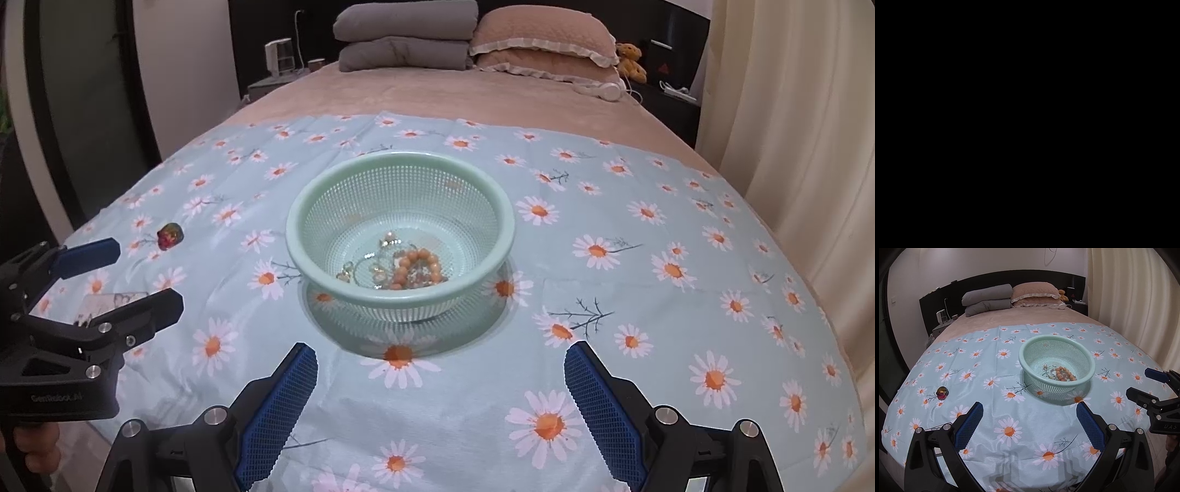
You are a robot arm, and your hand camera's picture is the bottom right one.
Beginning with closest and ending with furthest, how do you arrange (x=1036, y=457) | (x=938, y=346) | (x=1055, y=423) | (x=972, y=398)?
(x=1036, y=457), (x=1055, y=423), (x=972, y=398), (x=938, y=346)

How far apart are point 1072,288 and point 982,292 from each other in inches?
57.09

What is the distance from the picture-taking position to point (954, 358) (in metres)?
0.431

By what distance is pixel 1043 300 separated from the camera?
1.318 m

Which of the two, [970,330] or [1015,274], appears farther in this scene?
[1015,274]

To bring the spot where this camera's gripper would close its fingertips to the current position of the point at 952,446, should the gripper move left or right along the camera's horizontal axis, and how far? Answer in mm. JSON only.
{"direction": "left", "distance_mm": 43}

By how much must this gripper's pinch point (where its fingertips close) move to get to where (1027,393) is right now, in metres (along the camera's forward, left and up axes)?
(0.160, 0.003, -0.026)

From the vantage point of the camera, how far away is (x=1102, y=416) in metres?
0.224

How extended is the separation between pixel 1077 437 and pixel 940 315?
1935 millimetres

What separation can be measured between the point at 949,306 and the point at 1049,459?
2.128m

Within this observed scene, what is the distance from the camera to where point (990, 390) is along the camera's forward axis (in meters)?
0.297

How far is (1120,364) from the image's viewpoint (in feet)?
1.218

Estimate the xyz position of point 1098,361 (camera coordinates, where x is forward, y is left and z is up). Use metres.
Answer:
(0.391, -0.267, 0.033)

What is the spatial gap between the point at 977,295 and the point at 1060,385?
1424 millimetres

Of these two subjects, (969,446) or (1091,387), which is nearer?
(969,446)

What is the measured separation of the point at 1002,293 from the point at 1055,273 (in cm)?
101.8

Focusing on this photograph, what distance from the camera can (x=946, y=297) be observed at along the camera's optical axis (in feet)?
4.027

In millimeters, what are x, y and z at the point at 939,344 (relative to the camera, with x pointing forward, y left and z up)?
(610, 620, 178)

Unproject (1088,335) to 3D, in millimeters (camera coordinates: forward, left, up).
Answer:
(571, -331, 193)

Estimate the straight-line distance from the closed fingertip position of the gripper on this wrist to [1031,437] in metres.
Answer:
0.127

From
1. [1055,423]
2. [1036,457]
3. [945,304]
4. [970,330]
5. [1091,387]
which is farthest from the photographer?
[945,304]

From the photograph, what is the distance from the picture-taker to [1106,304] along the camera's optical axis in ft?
3.736

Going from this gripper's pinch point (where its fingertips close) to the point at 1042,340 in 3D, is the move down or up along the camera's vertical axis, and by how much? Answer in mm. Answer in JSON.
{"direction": "up", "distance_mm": 130}

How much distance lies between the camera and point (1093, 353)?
434 mm

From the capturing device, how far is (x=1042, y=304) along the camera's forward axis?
52.65 inches

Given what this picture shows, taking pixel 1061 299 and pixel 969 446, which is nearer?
pixel 969 446

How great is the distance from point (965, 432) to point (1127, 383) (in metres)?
0.452
